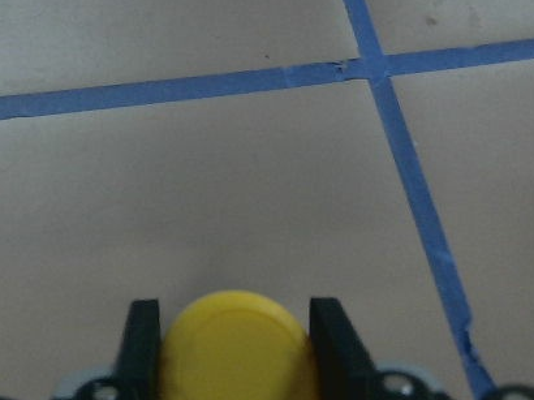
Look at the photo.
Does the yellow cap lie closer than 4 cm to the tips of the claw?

Yes.

